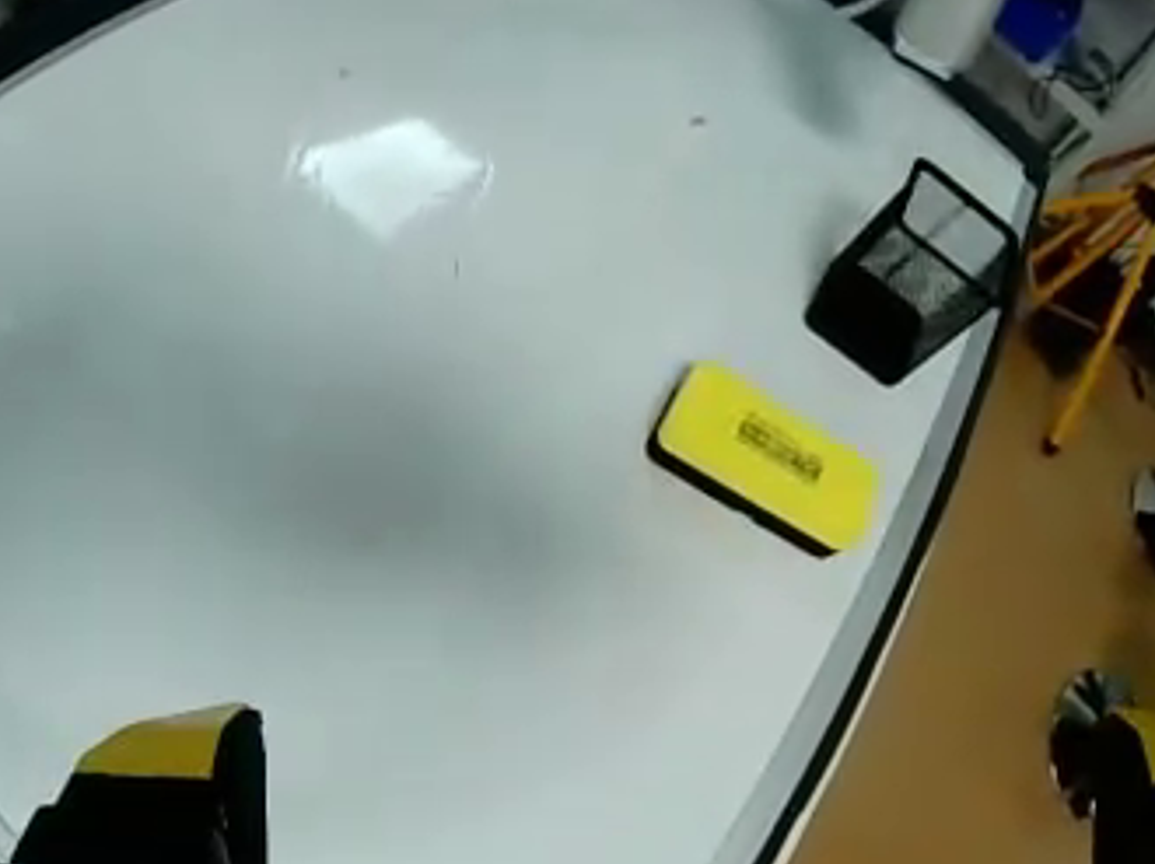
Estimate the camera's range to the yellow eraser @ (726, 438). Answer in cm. Roughly 33.5 centimetres.
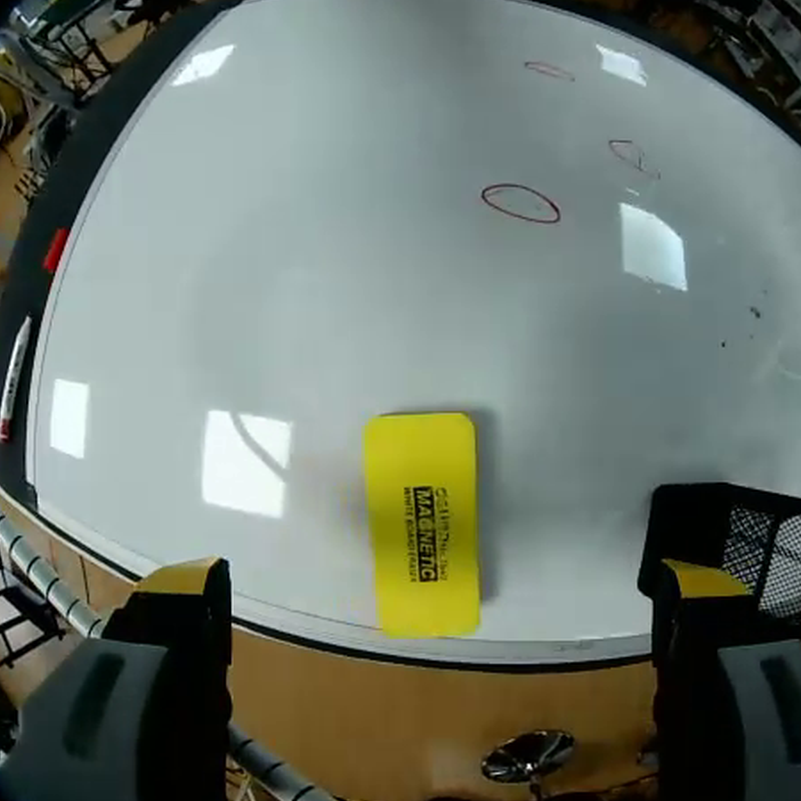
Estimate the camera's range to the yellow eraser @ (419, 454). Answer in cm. Roughly 16.2 centimetres.
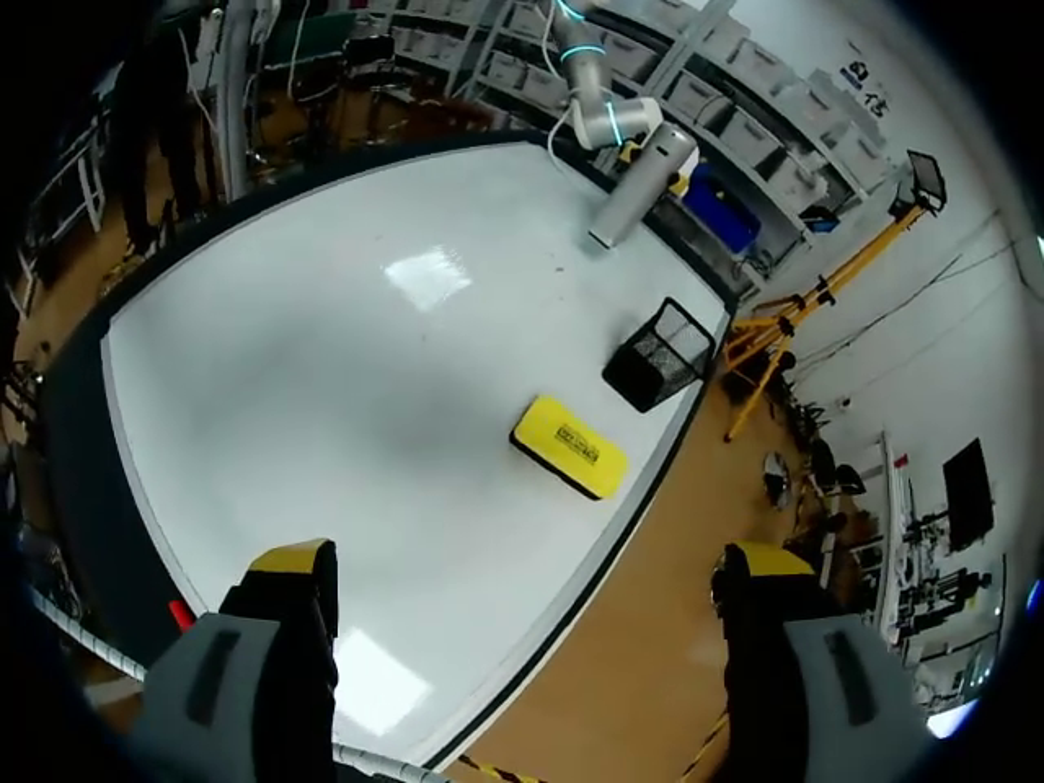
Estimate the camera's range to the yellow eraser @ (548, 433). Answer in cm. Roughly 30.2 centimetres.
